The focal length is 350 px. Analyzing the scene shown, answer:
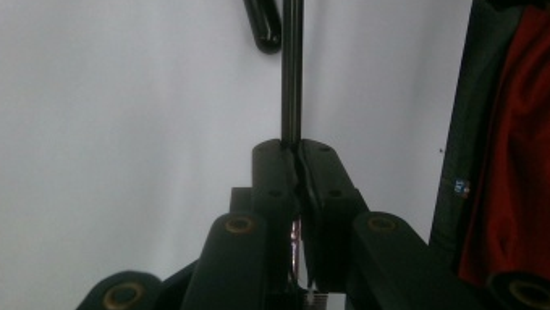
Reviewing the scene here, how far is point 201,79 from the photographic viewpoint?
180 mm

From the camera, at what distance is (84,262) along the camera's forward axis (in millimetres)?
159

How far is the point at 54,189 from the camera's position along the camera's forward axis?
16.2 centimetres

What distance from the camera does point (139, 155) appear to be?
17.0cm

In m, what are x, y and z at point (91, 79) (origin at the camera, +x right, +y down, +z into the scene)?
(-0.093, -0.038, 0.172)

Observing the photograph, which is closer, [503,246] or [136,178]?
[136,178]

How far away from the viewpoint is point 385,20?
0.199 m

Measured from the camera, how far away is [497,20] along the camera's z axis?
0.984 feet

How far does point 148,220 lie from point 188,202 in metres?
0.021

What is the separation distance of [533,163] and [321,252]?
0.227 m

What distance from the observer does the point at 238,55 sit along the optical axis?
0.606 ft

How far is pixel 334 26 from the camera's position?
0.194m

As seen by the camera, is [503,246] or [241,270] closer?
[241,270]

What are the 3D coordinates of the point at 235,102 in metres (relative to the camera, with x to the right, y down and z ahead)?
(-0.021, -0.027, 0.181)

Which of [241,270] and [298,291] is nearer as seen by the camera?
[241,270]

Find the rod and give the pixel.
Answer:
(291,50)

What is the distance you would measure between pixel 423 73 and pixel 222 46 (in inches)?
4.37

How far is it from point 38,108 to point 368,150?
0.551 ft
